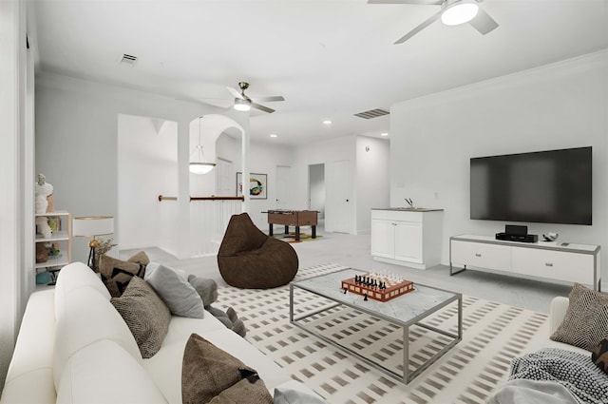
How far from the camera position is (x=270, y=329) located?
257cm

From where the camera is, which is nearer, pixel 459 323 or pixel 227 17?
pixel 459 323

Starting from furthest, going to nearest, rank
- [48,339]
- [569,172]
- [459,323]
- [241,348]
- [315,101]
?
[315,101]
[569,172]
[459,323]
[241,348]
[48,339]

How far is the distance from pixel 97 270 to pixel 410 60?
13.4 feet

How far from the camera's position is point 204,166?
6.41 m

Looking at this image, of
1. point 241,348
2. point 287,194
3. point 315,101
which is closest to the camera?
point 241,348

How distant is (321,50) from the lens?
3451 millimetres

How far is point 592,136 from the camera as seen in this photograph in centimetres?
358

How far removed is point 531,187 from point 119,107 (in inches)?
233

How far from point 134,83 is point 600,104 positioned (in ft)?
19.7

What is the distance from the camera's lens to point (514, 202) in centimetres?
405

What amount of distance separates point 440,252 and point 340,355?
3341 millimetres

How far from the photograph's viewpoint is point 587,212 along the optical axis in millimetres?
3490

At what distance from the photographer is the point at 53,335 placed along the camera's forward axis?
1262mm

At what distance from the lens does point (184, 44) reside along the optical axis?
130 inches

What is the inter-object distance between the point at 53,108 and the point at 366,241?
6178mm

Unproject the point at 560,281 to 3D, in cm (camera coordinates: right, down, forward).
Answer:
(320, 100, 383)

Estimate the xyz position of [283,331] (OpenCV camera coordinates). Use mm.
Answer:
(-169, 1069, 2535)

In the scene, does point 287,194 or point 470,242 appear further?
point 287,194

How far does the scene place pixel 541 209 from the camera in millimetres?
3826

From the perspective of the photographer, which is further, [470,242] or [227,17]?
[470,242]

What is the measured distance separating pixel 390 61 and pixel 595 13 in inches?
72.8

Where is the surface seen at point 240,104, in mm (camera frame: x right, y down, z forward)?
(-893, -1384, 4332)
